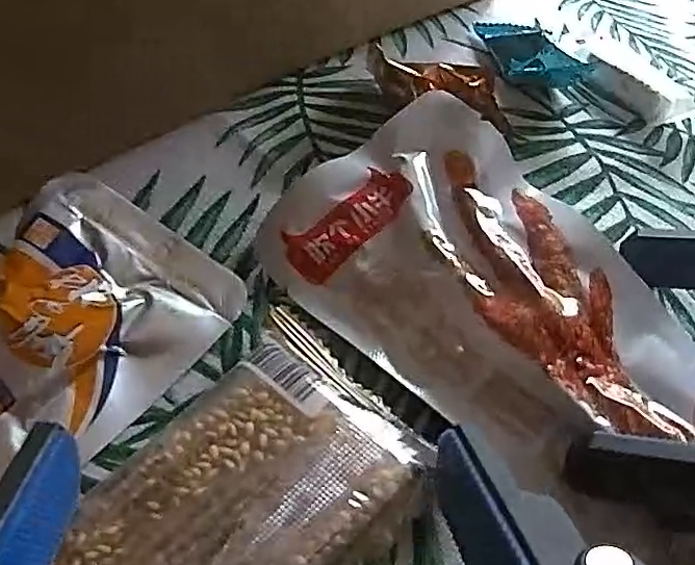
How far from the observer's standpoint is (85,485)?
129 mm

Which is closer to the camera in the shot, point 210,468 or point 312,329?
point 210,468

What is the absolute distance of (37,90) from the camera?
15.5cm

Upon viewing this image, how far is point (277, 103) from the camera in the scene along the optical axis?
221 mm

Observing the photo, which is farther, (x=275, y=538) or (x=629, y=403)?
(x=629, y=403)

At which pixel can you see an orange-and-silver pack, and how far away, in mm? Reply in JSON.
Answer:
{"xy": [68, 327], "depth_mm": 140}

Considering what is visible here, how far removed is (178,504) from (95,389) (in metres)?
0.05

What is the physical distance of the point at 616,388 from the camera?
142mm

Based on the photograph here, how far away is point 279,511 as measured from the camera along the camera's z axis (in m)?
0.11

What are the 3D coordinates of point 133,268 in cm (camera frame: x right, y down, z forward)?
(-5.5, -0.3, 15.9)

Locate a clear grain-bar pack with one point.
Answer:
[224,536]

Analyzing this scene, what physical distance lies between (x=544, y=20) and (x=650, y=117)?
0.273 feet

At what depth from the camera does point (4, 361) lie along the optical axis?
13.3cm

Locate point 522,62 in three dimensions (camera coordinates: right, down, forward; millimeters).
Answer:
(72, -86, 238)

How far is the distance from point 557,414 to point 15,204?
6.47 inches

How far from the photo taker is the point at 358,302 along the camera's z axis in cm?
16.1

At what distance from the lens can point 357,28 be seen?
9.42 inches

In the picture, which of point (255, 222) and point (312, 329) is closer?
point (312, 329)

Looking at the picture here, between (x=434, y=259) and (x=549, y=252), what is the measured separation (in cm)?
3.0
